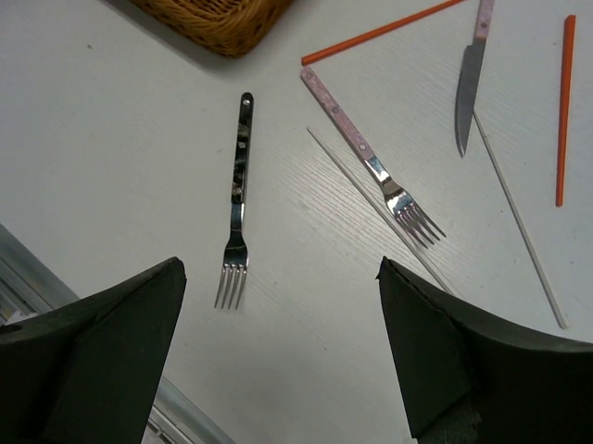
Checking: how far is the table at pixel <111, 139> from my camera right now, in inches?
~15.0 inches.
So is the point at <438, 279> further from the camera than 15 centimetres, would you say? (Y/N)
Y.
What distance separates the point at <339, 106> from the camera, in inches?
~13.9 inches.
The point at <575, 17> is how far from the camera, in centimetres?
~34.9 centimetres.
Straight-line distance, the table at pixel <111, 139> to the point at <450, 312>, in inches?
~15.4 inches.
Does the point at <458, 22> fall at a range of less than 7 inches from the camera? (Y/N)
N.
